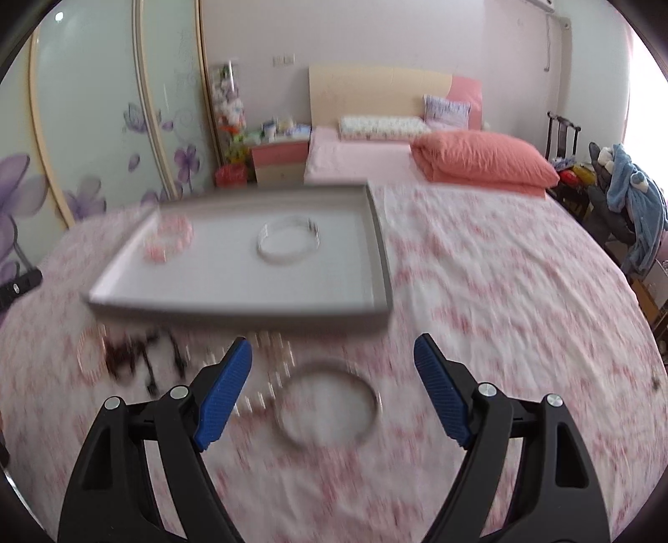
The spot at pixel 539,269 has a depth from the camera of 22.9 centimeters.
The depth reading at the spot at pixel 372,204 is 27.6 centimeters.
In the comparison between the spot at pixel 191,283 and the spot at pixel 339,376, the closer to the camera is the spot at pixel 339,376.
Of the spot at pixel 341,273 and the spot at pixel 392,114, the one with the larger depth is the spot at pixel 392,114.
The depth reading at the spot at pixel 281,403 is 15.0 centimeters.
